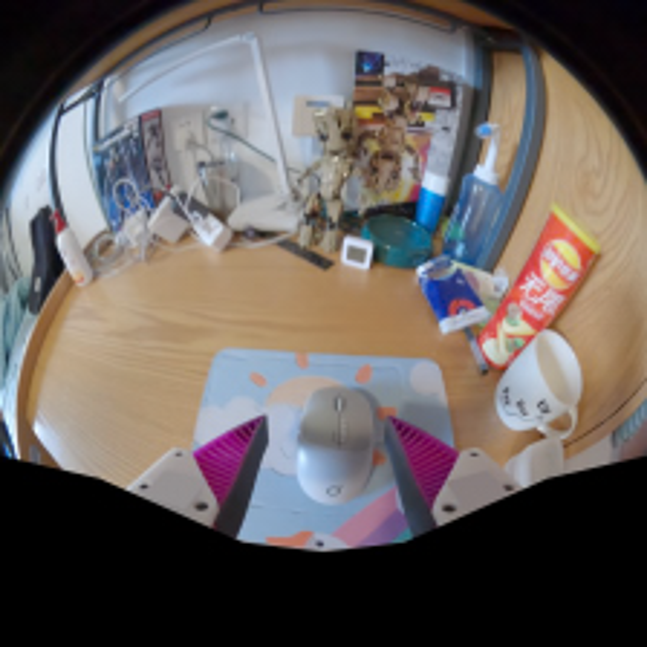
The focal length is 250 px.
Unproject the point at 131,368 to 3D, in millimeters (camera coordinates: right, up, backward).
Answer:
(-248, -59, -250)

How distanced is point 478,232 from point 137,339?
542 mm

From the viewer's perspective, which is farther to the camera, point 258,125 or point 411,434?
point 258,125

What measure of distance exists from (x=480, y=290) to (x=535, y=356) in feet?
0.629

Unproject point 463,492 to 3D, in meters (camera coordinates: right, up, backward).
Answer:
(0.052, -0.063, -0.066)

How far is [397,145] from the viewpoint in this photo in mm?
345

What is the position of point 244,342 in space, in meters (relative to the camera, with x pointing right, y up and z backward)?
(-0.094, -0.023, -0.286)

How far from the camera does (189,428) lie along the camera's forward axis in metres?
0.214

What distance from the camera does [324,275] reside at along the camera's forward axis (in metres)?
0.365

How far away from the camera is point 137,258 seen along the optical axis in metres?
0.391

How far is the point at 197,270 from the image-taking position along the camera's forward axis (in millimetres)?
369

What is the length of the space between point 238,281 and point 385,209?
0.310 m

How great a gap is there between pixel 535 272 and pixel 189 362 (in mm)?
387

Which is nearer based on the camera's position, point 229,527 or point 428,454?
point 229,527

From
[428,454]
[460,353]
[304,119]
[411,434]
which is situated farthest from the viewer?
[304,119]

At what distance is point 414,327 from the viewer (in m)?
0.309

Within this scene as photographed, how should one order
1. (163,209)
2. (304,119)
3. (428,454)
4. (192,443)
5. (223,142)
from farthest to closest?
(223,142) → (163,209) → (304,119) → (192,443) → (428,454)

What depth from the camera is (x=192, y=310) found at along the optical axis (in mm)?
314

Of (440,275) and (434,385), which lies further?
(440,275)

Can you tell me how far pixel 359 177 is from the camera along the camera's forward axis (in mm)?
365

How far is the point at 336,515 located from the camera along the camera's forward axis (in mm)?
172

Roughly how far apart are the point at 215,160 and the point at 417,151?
15.40 inches

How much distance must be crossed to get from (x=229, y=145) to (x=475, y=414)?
612mm
